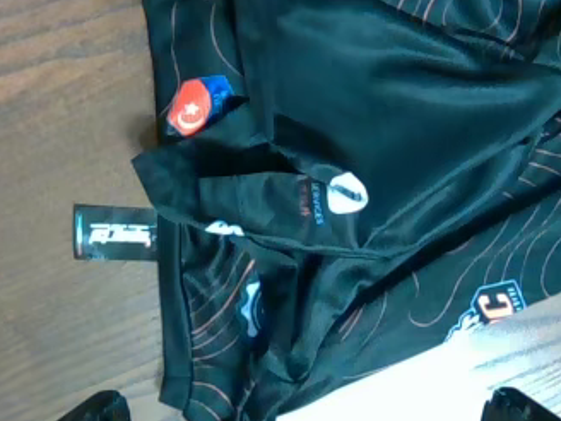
- What does the small dark tag measure lengthwise, in meters?
- 0.044m
- Check whether the small dark tag measures more than 0.05m from side to side.
- no
- Checking: how far is the small dark tag from my camera right now, in meters?
- 0.313m
